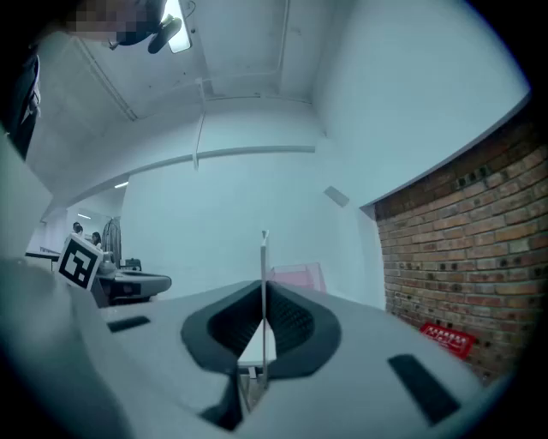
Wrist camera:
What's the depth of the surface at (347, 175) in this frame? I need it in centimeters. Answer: 100.2 cm or so.
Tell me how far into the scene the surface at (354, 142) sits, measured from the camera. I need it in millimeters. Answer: Maybe 830 mm.
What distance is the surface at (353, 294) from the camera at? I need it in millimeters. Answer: I'd estimate 889 mm.
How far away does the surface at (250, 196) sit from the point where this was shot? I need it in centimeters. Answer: Depth: 110.4 cm.
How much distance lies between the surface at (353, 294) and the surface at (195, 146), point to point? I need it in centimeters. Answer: My estimate is 203.9 cm.
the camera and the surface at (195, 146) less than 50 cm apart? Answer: No
